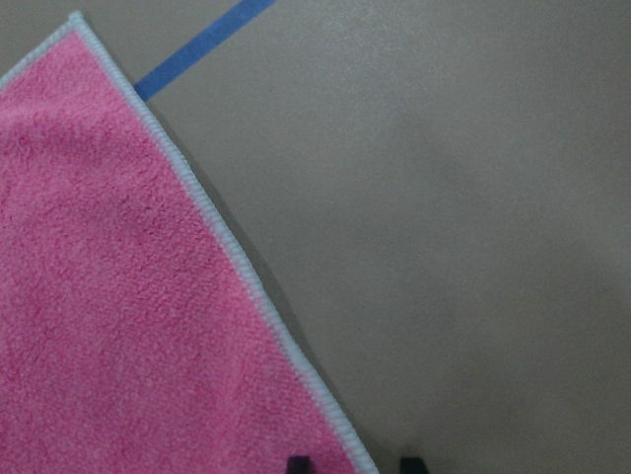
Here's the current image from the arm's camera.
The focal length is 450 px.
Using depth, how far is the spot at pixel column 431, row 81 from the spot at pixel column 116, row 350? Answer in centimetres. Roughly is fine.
16 centimetres.
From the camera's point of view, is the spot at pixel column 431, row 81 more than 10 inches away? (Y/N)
N.
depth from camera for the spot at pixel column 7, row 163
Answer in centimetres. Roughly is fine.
21 centimetres.
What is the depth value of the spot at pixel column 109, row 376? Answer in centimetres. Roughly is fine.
18 centimetres.
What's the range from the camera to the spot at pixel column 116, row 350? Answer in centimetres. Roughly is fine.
18 centimetres.
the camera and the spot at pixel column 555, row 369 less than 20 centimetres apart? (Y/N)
Y.
